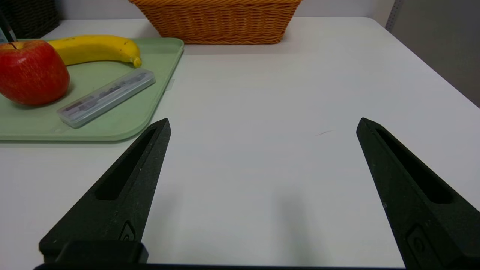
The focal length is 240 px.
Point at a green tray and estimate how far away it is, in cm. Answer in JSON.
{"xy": [29, 123], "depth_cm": 28.5}
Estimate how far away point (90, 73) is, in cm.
37.0
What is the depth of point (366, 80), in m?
0.350
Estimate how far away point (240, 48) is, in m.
0.440
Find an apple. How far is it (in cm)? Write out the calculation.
Pixel: (34, 72)
Endpoints: (35, 40), (35, 105)
Size in pixels = 105 - 40 = 65 px
Actual size ≈ 7.8 cm
Distance = focal length · actual size / size in pixels = 240 · 7.8 / 65 = 28.8 cm
